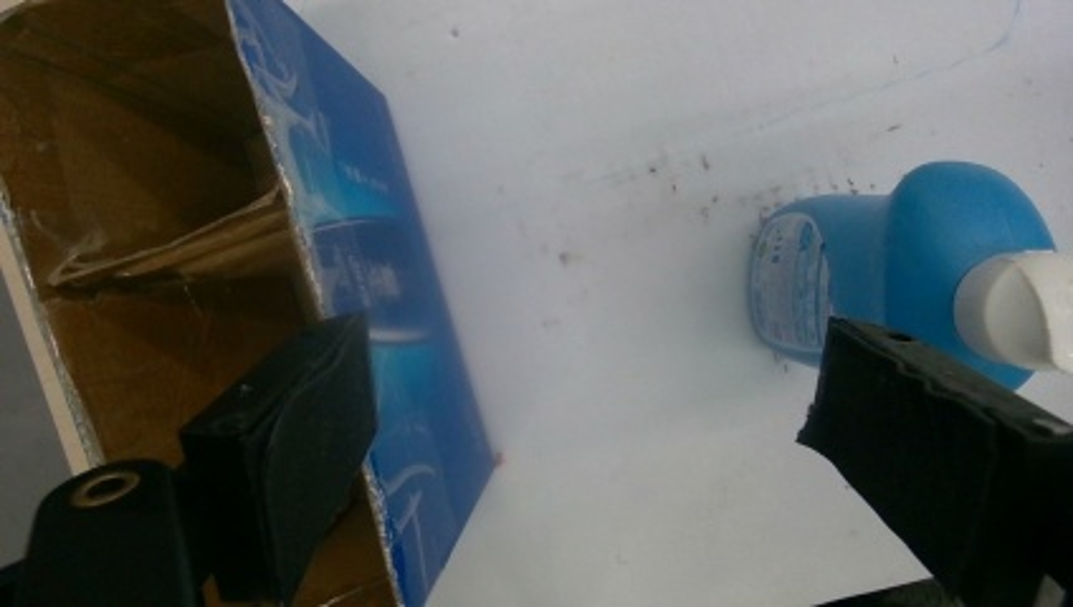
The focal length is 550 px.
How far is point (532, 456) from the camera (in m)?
0.350
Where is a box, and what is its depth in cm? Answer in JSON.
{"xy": [282, 208], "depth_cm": 19.1}
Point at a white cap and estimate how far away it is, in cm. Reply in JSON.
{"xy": [1016, 292], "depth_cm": 14.6}
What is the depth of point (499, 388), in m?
0.349
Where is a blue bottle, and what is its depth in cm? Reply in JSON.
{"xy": [930, 259], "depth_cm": 17.1}
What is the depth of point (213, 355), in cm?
26.4
